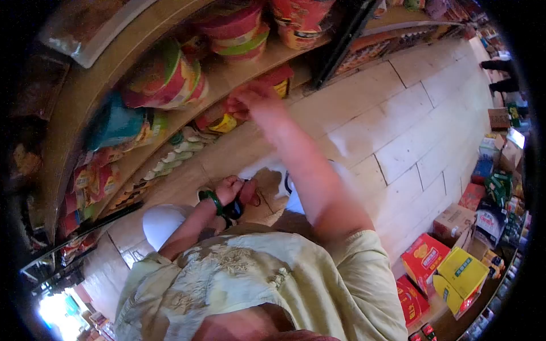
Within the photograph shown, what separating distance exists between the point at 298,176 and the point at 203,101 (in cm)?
29.6

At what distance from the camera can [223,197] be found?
0.442 metres

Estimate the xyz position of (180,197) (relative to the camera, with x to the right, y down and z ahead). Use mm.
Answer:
(-487, 143, 827)

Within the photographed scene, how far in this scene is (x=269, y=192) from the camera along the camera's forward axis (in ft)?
2.617

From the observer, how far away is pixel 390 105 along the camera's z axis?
2.397 ft

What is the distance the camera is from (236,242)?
0.912 ft

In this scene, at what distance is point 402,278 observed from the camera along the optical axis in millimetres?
806

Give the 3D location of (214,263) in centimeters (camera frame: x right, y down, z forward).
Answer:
(-8.5, 13.6, 22.0)

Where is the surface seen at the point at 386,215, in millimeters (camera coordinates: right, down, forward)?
(638, 250, 813)

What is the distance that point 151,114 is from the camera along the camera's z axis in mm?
299

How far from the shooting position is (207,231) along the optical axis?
369 mm

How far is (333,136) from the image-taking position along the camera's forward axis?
2.525 ft

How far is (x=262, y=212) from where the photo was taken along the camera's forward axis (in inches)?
31.71
